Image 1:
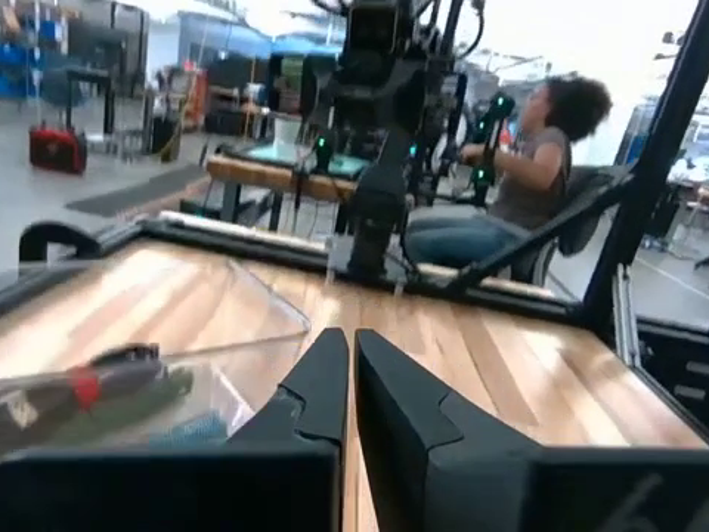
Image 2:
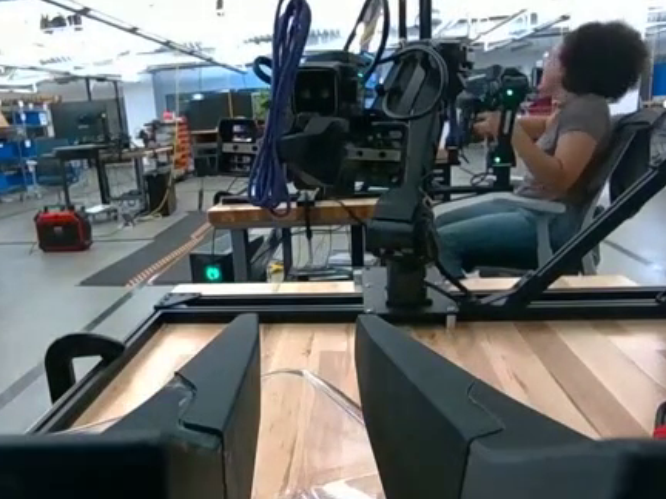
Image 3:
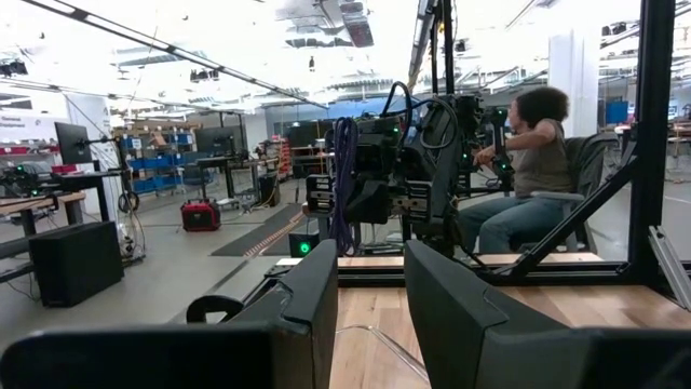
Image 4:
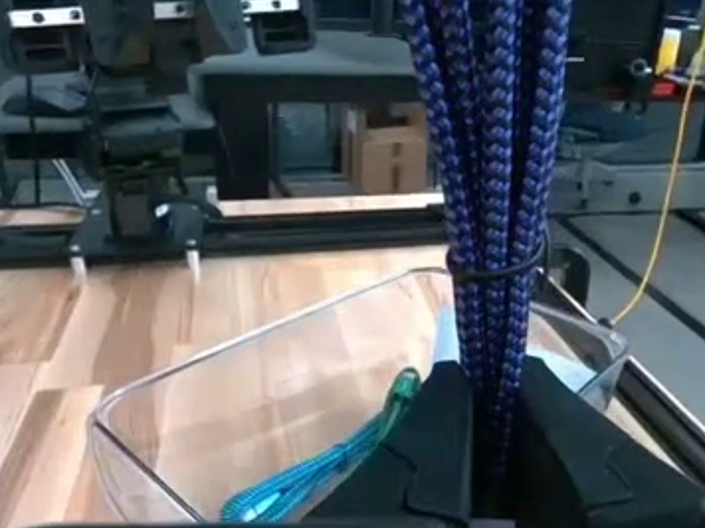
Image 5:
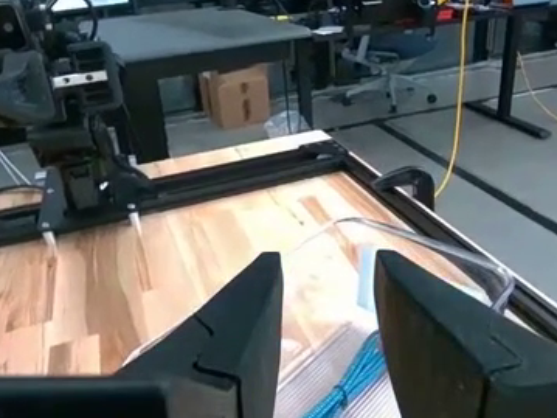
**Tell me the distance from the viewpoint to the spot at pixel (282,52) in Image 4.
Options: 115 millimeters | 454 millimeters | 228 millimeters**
454 millimeters

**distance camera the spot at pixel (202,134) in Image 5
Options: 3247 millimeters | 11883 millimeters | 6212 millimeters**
3247 millimeters

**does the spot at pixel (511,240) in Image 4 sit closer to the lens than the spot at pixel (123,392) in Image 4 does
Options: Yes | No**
Yes

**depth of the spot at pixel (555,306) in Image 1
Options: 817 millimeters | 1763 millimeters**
817 millimeters

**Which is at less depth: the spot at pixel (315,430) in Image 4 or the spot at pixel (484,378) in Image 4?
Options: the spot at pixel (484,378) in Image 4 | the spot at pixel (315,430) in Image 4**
the spot at pixel (484,378) in Image 4

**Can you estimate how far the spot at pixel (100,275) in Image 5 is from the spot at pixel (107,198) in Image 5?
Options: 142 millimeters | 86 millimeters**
142 millimeters

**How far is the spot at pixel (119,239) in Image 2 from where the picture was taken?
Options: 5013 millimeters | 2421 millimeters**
5013 millimeters

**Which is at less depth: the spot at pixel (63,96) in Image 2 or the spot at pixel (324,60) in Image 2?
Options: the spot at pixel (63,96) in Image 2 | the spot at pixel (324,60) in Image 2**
the spot at pixel (324,60) in Image 2

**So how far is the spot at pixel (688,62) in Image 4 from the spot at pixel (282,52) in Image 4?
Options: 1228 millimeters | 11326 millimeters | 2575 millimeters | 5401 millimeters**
2575 millimeters

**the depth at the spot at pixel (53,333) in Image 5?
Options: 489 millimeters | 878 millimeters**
489 millimeters

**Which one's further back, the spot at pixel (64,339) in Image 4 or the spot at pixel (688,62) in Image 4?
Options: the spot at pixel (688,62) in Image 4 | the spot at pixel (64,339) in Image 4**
the spot at pixel (688,62) in Image 4

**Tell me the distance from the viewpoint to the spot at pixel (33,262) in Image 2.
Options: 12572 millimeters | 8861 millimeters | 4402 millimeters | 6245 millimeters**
4402 millimeters

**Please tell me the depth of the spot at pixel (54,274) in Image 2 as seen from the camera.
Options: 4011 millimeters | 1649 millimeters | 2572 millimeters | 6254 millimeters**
4011 millimeters

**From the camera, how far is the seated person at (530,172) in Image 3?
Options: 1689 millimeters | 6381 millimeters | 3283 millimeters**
1689 millimeters

